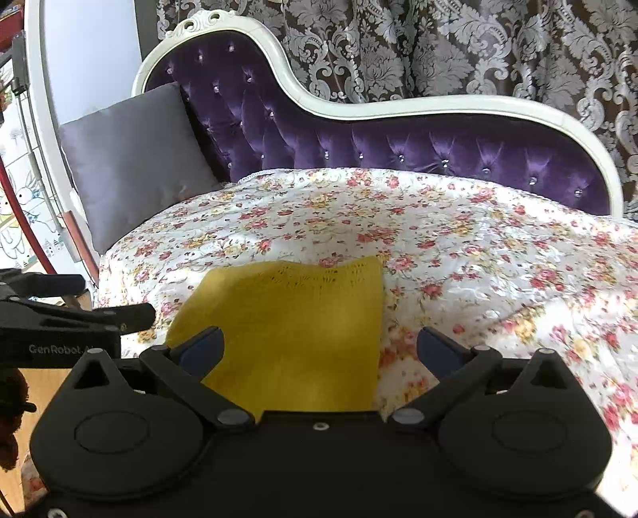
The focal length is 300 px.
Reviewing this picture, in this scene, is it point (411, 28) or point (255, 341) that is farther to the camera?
point (411, 28)

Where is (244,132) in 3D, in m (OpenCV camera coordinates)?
(-0.213, -0.356, 0.743)

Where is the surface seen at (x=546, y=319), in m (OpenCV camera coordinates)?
(0.226, 0.058, 0.234)

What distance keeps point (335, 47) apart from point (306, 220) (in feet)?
1.51

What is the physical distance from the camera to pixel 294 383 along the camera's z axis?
216mm

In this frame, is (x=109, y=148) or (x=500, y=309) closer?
(x=500, y=309)

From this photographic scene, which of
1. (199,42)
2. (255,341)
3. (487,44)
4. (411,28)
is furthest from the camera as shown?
(199,42)

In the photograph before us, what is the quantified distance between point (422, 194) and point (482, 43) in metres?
0.33

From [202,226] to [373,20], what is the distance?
0.56 m

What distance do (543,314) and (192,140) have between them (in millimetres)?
790

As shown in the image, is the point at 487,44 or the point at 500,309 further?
the point at 487,44

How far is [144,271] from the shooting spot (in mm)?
451

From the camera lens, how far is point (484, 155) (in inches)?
18.95

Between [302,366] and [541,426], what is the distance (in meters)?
0.20

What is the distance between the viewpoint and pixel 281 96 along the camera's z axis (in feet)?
2.27

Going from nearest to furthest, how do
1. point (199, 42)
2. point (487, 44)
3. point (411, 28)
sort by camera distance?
point (487, 44) < point (411, 28) < point (199, 42)

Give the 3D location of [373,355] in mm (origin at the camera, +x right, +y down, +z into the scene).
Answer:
(40, 74, 226)

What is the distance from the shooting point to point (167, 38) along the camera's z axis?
627mm

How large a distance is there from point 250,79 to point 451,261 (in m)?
0.69

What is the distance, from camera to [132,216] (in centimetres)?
57.6

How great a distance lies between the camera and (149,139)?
58.7cm

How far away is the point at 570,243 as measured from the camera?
13.86 inches

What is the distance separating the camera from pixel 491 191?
1.516 feet
